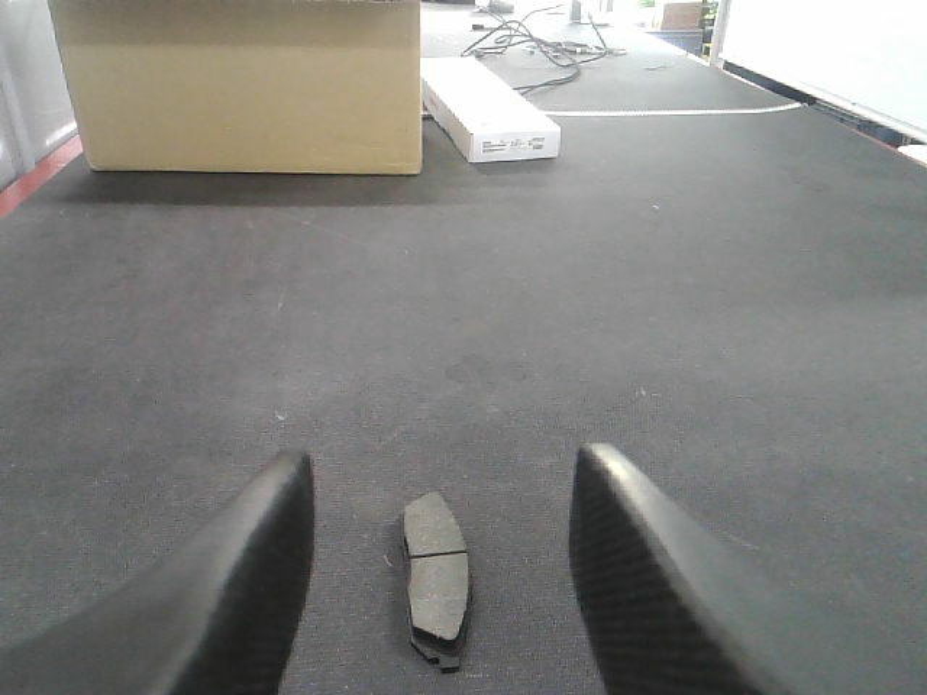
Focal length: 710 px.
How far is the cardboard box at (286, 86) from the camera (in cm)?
90.4
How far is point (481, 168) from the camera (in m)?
1.044
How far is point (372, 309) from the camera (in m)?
0.672
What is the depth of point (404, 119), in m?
0.968
